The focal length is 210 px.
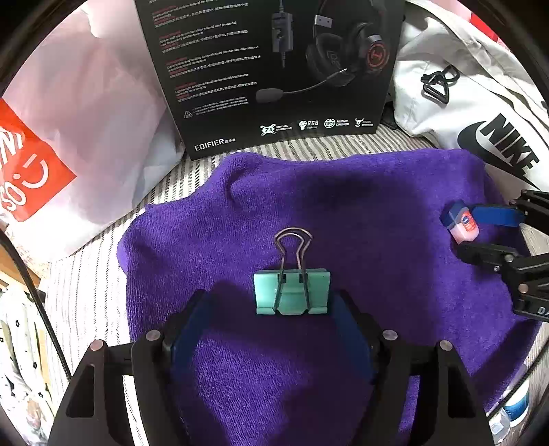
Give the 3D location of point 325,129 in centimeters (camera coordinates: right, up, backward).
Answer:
(5.5, 11.1, -19.1)

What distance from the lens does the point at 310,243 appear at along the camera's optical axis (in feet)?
0.449

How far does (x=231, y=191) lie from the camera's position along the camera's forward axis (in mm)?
123

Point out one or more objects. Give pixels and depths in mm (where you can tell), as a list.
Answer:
- purple towel (343,206): 144 mm
- black Edifier headset box (267,69): 125 mm
- jar (462,223)
- teal binder clip (292,292): 111 mm

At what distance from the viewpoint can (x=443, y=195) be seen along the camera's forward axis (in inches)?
5.81

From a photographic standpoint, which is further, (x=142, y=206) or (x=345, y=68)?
(x=142, y=206)

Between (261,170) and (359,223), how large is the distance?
0.078 meters

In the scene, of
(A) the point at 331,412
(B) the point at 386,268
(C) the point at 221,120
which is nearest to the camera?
(A) the point at 331,412

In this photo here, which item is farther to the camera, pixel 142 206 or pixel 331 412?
pixel 142 206

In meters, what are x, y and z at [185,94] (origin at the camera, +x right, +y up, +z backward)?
(-0.067, 0.113, -0.128)

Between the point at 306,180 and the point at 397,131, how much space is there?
18.9 centimetres

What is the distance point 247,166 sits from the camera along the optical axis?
133 millimetres

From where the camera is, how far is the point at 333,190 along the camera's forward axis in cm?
13.7

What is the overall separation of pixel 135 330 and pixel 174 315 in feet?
0.113

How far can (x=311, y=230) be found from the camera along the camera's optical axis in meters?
0.141

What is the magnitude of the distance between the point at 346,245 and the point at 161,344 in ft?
0.398

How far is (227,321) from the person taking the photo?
11.8 centimetres

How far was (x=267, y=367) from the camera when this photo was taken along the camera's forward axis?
106 millimetres
